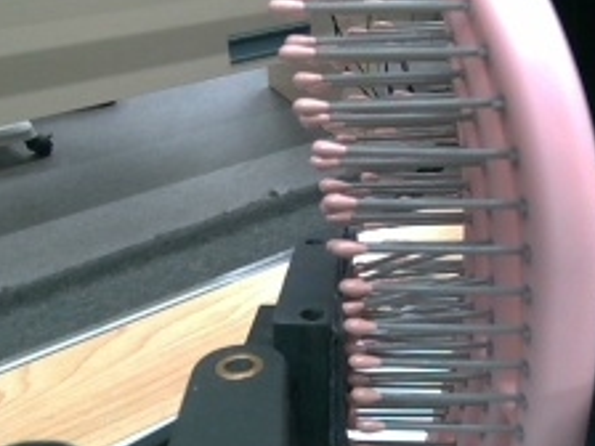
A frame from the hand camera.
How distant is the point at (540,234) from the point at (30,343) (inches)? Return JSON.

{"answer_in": 50.4}

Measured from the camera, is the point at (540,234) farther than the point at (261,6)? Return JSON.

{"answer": false}

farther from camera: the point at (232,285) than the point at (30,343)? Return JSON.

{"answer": false}

